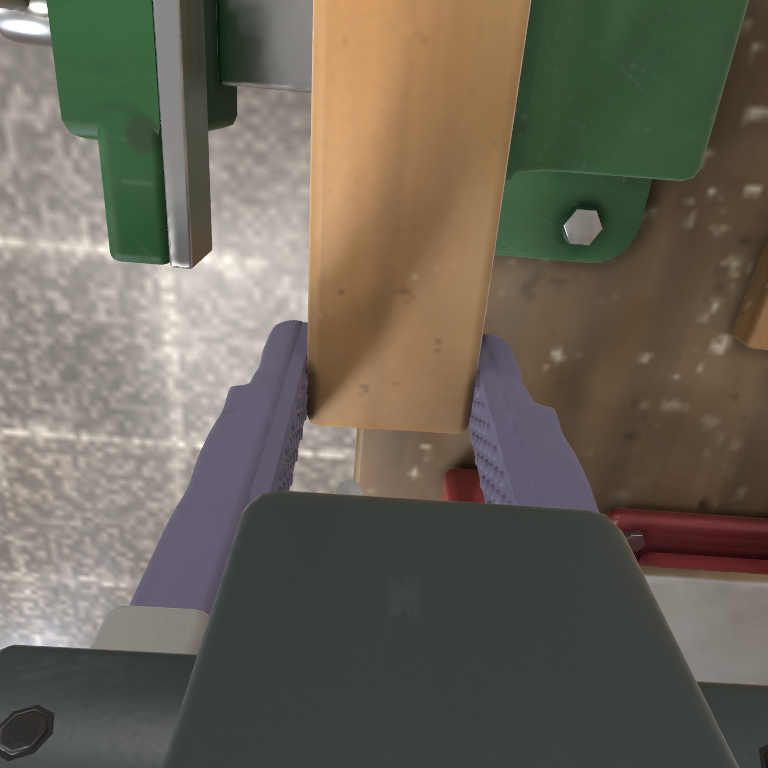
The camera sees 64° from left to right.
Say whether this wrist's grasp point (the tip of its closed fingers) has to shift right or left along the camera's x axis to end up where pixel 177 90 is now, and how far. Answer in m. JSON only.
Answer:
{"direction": "left", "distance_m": 0.056}

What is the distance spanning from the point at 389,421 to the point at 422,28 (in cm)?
8.2

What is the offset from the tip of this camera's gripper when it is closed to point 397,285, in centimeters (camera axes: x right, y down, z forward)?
(0.1, -1.4, -3.5)

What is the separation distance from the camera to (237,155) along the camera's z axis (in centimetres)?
109.7

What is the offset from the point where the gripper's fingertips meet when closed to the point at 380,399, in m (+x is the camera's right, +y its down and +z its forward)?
(-0.002, 0.011, -0.023)

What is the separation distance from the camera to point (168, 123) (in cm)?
16.5

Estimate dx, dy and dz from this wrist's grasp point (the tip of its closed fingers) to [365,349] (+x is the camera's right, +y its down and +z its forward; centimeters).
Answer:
(-0.6, 0.0, -2.8)

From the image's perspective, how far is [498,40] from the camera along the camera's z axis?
0.374 ft

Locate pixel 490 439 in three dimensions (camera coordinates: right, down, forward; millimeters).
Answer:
(22, 11, 128)

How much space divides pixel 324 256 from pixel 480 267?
33 millimetres

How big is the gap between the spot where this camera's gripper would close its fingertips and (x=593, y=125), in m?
0.12

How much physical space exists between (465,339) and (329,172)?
0.152ft

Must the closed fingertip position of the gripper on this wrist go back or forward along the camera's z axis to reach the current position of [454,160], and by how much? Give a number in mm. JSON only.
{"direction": "back", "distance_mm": 46}

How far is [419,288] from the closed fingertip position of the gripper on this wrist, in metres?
0.04

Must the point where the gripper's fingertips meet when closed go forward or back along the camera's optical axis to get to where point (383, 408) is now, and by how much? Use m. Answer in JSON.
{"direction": "back", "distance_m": 0.022}

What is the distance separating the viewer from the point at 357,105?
11.9cm

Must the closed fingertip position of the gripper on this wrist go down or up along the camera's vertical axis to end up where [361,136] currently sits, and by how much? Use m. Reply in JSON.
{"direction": "up", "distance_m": 0.041}

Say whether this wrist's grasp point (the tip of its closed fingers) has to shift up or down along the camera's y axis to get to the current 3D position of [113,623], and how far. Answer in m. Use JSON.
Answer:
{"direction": "down", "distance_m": 0.036}

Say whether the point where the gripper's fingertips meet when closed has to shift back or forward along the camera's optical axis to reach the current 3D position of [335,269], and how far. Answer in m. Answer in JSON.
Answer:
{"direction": "back", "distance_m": 0.036}

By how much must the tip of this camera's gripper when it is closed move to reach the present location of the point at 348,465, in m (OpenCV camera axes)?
(-0.080, 0.189, 1.205)
